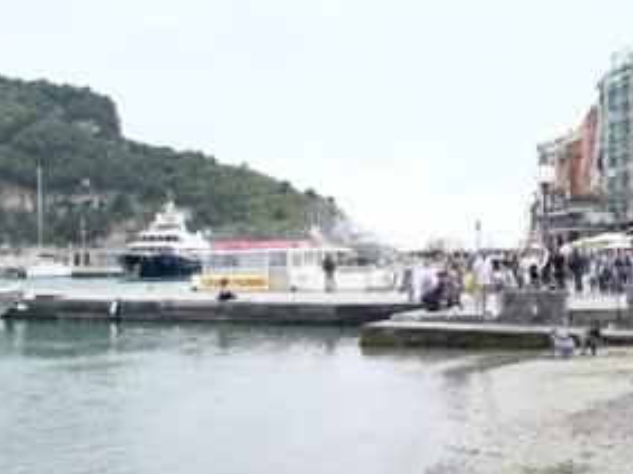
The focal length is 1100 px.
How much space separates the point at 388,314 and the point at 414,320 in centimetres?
950

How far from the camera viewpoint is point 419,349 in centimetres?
2928

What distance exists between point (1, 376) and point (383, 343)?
10.3 m

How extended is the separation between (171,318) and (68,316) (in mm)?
6778

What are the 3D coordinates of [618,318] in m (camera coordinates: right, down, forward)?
(7.17, 1.97, 26.93)

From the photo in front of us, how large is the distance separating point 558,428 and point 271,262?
39100 mm

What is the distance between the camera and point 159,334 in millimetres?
42235

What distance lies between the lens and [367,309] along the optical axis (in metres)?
41.6

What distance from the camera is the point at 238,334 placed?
134 ft

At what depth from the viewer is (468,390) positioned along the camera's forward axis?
21.1 meters

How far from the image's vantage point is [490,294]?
3415cm

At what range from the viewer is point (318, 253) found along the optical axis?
187 ft

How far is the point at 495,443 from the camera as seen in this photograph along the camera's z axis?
49.6ft

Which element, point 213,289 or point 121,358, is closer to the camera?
point 121,358

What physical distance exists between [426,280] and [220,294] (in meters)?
12.2

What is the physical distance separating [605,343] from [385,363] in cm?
514

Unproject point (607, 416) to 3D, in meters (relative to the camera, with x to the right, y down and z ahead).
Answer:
(4.19, 2.62, 16.26)

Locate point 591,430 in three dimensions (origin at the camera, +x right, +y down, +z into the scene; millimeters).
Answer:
(3738, 2650, 15301)

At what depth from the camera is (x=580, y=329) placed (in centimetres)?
2634

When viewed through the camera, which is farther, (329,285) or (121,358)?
(329,285)
